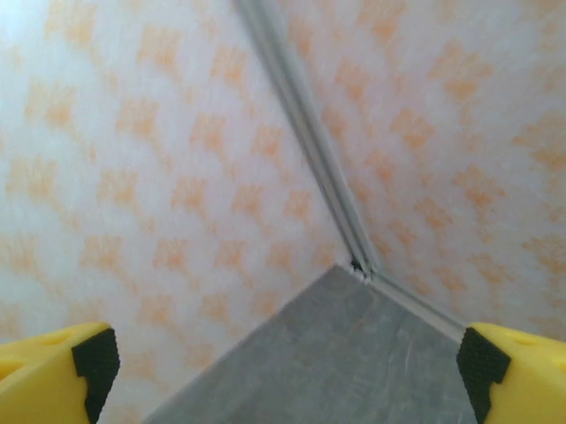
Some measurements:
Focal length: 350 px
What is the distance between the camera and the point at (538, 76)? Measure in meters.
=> The point at (538, 76) sits about 0.237 m away.
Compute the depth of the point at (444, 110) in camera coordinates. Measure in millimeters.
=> The point at (444, 110) sits about 322 mm away.
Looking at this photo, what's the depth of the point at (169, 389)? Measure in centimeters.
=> Its depth is about 57.7 cm.
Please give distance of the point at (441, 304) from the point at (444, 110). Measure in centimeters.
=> Roughly 33.4 cm in a straight line.
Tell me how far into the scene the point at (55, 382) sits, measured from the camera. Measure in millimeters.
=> It's about 70 mm away.
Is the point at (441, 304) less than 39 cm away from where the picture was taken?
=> No.
